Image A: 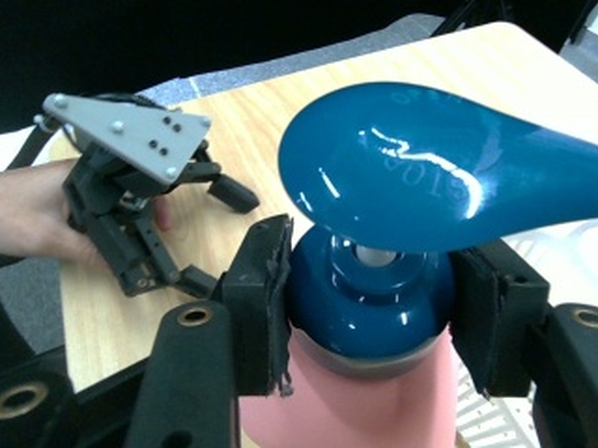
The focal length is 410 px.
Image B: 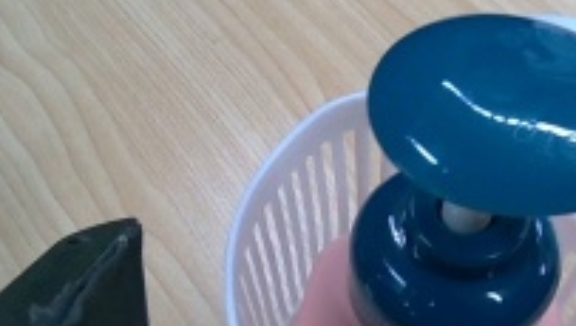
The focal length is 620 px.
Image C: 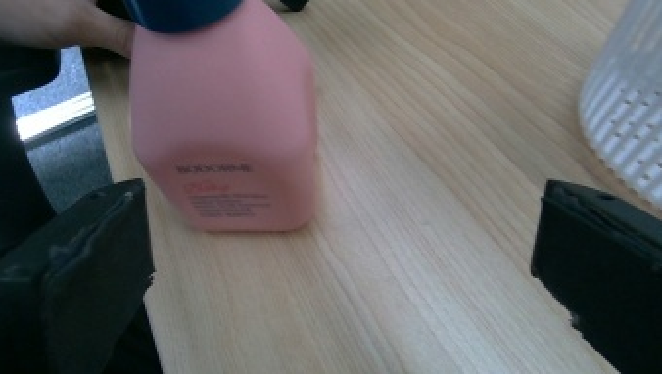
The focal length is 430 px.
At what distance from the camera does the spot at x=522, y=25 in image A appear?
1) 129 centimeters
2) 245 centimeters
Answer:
1
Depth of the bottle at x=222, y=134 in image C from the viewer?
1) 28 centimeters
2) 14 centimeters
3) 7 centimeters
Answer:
2
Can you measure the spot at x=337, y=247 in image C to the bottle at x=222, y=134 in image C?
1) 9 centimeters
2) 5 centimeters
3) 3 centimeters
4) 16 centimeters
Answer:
1
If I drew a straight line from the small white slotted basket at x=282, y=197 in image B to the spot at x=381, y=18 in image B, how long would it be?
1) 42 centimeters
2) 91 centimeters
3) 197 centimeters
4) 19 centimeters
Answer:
4
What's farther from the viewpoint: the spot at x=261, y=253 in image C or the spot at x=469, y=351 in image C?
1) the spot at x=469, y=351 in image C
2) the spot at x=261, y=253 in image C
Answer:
2
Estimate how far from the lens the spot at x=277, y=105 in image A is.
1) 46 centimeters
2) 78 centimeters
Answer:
1
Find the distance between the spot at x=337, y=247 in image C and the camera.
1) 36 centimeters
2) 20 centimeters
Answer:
2
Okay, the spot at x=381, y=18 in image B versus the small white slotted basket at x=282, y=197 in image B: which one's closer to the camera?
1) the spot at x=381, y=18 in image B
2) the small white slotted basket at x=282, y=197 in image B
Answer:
2
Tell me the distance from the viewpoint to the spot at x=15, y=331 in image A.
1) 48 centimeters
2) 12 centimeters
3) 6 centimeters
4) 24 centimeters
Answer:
1
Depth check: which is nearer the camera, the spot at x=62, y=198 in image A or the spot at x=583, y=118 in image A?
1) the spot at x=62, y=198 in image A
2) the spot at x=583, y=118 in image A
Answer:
1
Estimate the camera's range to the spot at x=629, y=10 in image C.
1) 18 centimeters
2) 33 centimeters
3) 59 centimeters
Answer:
1
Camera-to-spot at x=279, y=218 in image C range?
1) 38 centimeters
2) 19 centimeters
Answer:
2
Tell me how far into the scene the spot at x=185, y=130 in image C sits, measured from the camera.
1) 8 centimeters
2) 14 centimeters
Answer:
2
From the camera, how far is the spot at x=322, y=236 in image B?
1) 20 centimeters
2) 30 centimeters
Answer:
1
